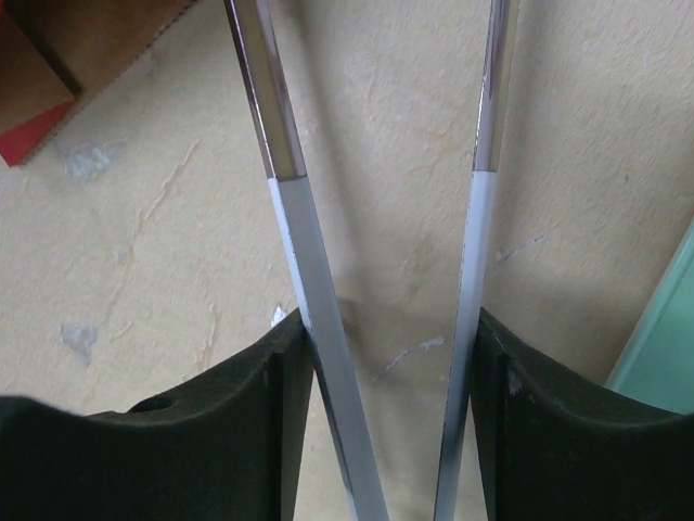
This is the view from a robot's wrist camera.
1. Checking: how far is the surface at (593, 100) from the surface at (108, 295)?
0.179 m
2. Checking: how far is the surface at (488, 233) from the surface at (187, 356)?
0.119 m
3. Checking: how far is the surface at (607, 287) from the surface at (550, 53)?
0.070 m
4. Determine whether the surface at (589, 43) is located at a distance greater than 0.052 m from the camera. Write 1 for yes and 0 for no.
1
5. Can you tell how far the surface at (607, 287) is from the camera?
0.134 m
6. From where the camera is, is the surface at (187, 356) the more distant one compared to the surface at (488, 233)? Write 1 for yes and 0 for no.
1
7. Give me the range from the camera to the surface at (593, 100).
0.126 m
8. From where the camera sits, does the surface at (108, 295) lie nearer than the surface at (550, 53)? Write 1 for yes and 0 for no.
0
